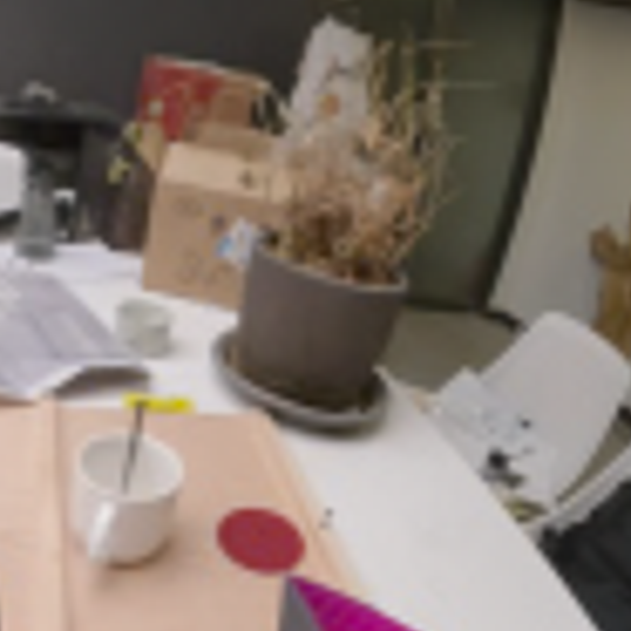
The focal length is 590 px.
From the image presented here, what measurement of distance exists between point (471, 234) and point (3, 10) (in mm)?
3126

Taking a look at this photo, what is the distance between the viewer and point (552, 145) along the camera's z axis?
3.924 metres

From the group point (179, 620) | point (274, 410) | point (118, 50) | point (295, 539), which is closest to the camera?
point (179, 620)

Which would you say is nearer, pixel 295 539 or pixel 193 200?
pixel 295 539

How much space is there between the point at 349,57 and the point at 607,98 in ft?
7.491

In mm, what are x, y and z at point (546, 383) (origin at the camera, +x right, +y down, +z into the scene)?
(648, 167, 1536)

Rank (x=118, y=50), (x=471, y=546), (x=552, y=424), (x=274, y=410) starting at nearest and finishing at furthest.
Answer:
(x=471, y=546)
(x=274, y=410)
(x=552, y=424)
(x=118, y=50)

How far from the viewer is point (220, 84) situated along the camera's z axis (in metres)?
2.132

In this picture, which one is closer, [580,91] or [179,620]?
[179,620]

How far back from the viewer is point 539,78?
373.4cm

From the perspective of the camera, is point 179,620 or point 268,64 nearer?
point 179,620

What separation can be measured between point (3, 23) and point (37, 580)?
244.3 centimetres

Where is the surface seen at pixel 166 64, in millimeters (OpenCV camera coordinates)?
(-526, -990, 2122)

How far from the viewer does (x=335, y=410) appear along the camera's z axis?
816 millimetres

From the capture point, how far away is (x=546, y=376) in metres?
1.546

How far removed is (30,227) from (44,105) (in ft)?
4.134

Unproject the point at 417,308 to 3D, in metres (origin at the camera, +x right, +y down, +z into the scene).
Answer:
(0.700, -0.053, 3.996)

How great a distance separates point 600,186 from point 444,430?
2.964 metres

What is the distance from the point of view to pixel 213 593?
1.522 feet

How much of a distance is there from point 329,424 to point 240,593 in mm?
317

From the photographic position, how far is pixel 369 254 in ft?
2.522

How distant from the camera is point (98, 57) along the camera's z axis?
7.552 feet

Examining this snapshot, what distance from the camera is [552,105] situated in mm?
3876
